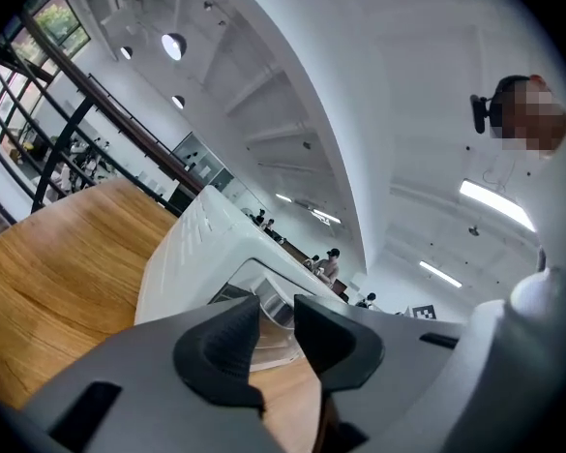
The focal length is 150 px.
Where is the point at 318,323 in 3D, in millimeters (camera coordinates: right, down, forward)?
(21, 56, 75)

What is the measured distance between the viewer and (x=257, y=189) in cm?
619.8

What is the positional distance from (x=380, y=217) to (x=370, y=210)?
85.8 cm

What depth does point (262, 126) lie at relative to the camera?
3.847 metres

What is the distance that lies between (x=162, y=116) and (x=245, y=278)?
21.552ft

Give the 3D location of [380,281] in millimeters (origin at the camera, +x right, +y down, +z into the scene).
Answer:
(3111, 1732, 4058)

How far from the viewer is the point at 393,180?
2670mm

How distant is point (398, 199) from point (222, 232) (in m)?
3.833

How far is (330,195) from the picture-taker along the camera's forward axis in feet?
14.897

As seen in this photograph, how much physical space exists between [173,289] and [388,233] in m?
5.086

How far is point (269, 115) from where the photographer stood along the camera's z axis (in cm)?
327.9

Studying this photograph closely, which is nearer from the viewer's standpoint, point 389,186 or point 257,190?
point 389,186

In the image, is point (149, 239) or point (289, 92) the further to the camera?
point (289, 92)

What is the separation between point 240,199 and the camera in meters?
6.042

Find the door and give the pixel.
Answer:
(278,349)

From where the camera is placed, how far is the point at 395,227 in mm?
3571

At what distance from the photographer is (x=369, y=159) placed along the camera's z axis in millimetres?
1846

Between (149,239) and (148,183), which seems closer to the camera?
(149,239)
